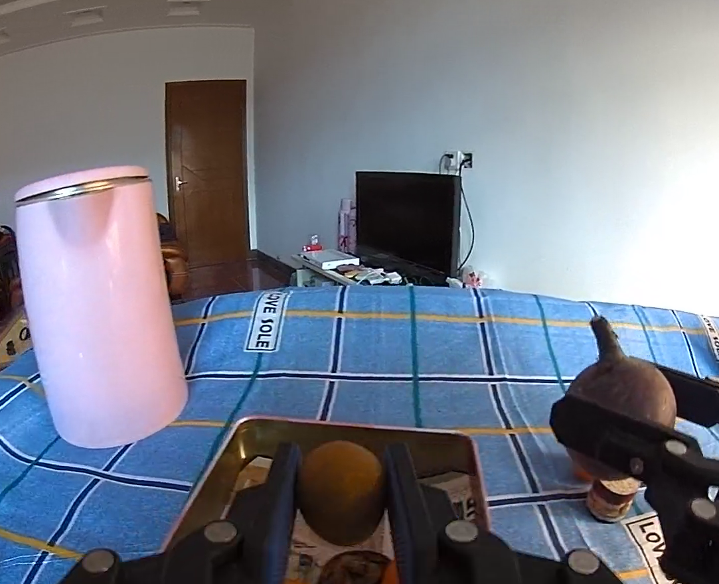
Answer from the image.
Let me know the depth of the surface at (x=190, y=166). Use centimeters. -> 394.1 cm from the camera.
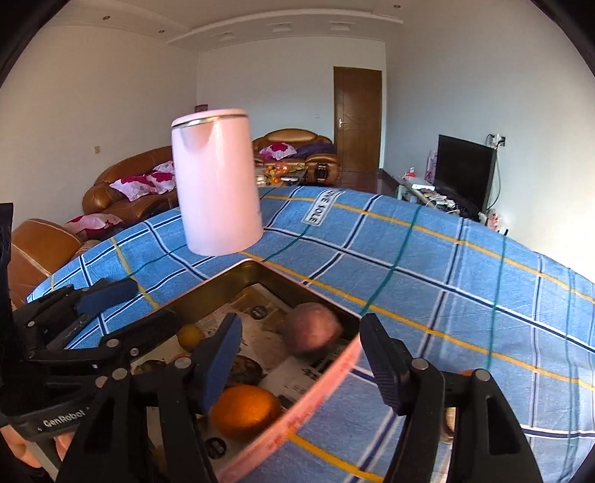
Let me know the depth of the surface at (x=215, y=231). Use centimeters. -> 32.8 cm from the camera.
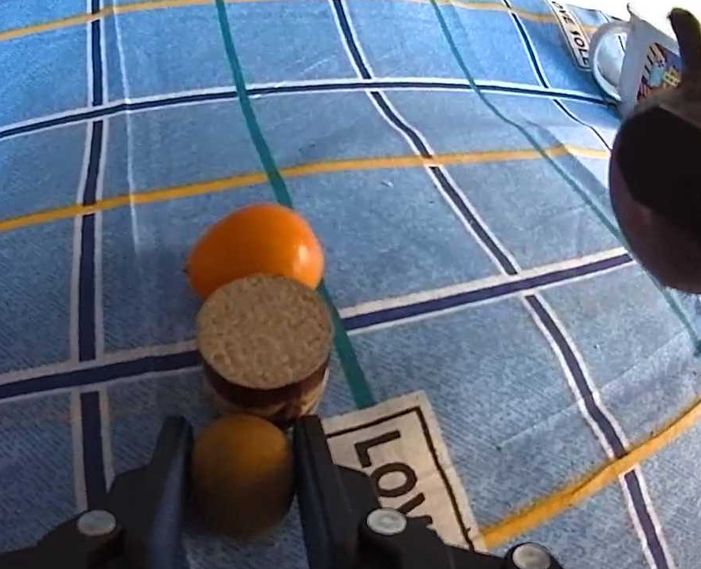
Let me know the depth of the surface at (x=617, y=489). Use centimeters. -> 12.8 cm from the camera.
